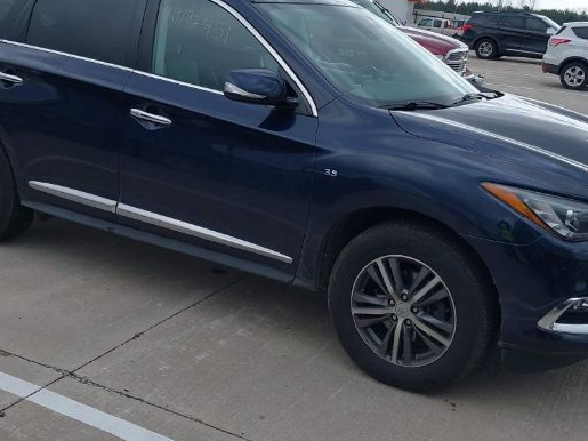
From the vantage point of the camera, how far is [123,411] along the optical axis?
3.55m

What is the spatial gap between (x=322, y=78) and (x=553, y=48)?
17429mm

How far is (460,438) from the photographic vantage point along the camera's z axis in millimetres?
3495

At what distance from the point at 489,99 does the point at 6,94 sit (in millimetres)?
2932

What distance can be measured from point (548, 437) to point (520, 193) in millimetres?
1075

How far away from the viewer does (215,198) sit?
421 centimetres

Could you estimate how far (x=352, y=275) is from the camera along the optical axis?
12.6ft

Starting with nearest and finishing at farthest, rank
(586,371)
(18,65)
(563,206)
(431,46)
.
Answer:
1. (563,206)
2. (586,371)
3. (18,65)
4. (431,46)

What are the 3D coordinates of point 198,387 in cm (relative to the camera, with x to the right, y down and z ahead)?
(-44, 76, 377)

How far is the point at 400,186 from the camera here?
3.62 meters

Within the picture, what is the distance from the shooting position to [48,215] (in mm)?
5064

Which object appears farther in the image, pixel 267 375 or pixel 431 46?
pixel 431 46

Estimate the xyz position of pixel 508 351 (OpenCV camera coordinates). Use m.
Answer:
(0.94, 0.57, 3.56)

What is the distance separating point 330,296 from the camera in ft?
12.9

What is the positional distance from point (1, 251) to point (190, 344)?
5.92 feet

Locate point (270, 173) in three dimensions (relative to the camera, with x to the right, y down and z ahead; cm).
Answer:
(-12, -24, 401)

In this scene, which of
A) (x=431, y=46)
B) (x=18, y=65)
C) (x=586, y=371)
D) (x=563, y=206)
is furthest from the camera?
(x=431, y=46)

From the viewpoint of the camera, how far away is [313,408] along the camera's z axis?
12.0ft

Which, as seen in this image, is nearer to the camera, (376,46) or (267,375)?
(267,375)

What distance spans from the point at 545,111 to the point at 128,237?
249 centimetres

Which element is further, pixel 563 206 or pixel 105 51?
pixel 105 51

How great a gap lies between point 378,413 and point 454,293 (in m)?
0.64

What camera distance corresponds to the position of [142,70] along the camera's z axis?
4.50m
